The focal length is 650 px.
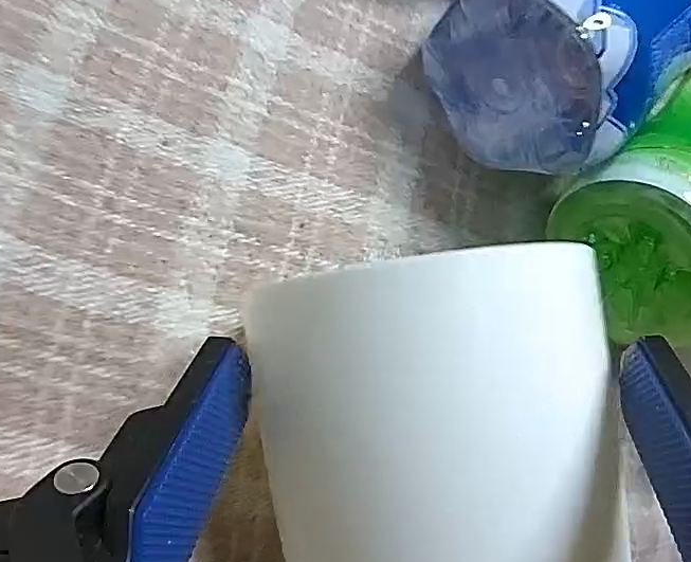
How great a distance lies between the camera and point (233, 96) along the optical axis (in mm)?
158

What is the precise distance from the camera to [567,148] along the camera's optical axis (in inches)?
6.35

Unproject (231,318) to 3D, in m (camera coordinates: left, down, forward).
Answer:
(0.027, 0.009, 0.152)

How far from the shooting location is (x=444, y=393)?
0.10 m

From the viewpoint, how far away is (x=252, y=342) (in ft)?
0.39

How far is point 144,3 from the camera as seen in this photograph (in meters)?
0.15

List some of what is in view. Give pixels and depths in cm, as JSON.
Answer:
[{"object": "blue bottle", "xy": [575, 46], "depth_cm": 14.2}, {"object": "plain white cup", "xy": [449, 489], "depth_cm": 9.7}]

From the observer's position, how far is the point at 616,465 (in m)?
0.11

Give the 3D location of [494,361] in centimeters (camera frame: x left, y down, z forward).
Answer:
(-2.3, 1.3, 9.9)

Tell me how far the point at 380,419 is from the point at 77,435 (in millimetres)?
70

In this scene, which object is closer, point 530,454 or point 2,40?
point 530,454

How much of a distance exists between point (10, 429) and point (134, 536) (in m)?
0.06

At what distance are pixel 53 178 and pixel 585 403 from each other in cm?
11.6

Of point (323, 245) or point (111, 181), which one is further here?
point (323, 245)

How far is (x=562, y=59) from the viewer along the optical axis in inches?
5.77

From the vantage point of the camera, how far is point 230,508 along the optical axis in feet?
0.47

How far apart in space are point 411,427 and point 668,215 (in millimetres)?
107

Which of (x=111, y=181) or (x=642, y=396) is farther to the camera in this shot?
(x=111, y=181)
